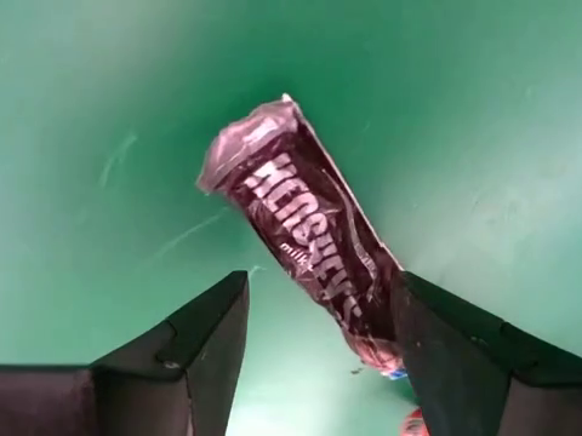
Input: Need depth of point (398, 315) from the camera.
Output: Approximately 0.098 metres.
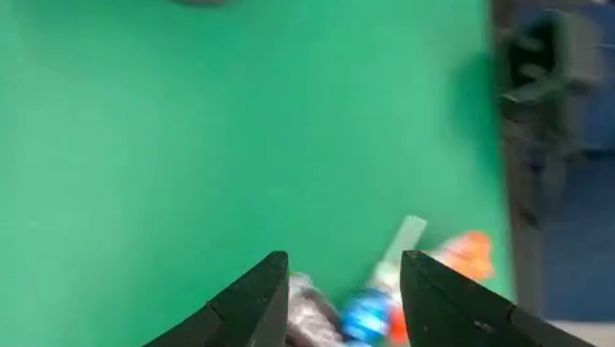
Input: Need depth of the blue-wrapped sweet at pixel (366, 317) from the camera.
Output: Approximately 0.198 metres.
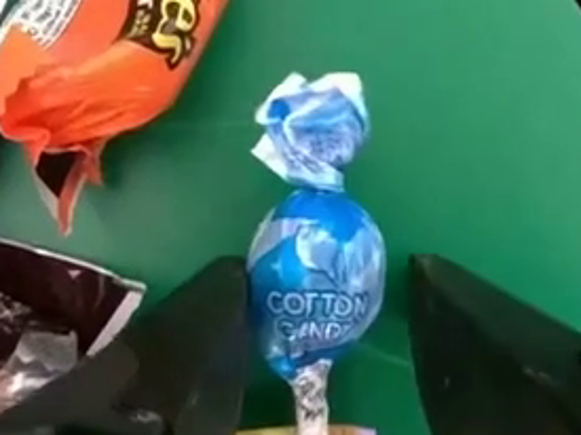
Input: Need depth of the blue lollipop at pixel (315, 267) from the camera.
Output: Approximately 0.089 metres.
